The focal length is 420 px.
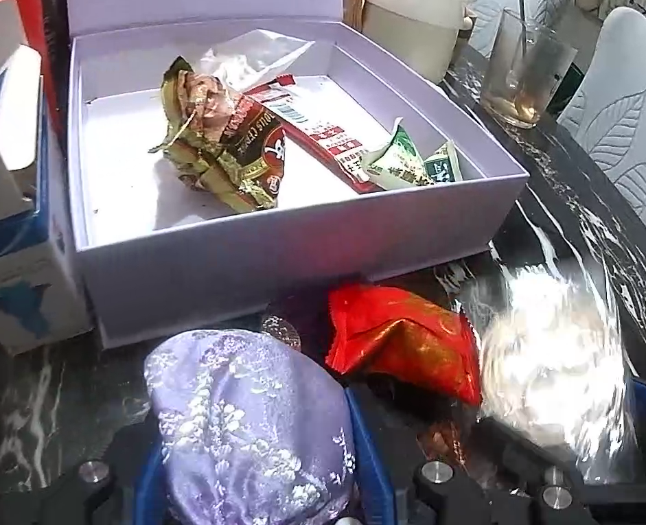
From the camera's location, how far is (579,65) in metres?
0.455

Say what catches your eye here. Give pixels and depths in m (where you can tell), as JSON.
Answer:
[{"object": "cream pot", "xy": [417, 3], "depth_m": 0.312}, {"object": "glass", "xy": [524, 79]}, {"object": "red-gold packet", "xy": [400, 343], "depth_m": 0.157}, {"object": "gold-brown snack packet", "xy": [228, 141], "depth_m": 0.191}, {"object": "open white box", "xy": [297, 257], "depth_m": 0.168}, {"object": "lilac embroidered drawstring pouch", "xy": [256, 436], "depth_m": 0.083}]

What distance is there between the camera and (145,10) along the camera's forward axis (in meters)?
0.247

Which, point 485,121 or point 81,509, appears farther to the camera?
point 485,121

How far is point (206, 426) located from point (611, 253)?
342mm

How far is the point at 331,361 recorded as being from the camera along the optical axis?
0.155 m

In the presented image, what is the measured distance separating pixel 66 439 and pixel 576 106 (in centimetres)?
61.8

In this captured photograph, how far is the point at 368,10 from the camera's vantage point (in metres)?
0.340

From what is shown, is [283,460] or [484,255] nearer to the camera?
[283,460]

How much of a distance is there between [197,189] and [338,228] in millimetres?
87

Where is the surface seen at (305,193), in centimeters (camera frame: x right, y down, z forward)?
(-1.0, -4.0, 24.0)

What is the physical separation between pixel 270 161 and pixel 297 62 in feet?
0.565

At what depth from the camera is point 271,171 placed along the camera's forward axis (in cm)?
20.9

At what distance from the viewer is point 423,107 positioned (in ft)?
0.892

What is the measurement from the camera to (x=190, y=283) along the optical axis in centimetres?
15.0

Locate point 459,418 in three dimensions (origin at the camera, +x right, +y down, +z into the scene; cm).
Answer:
(6.2, 6.7, 17.0)

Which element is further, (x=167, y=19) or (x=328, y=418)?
(x=167, y=19)

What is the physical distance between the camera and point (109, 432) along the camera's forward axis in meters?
0.133
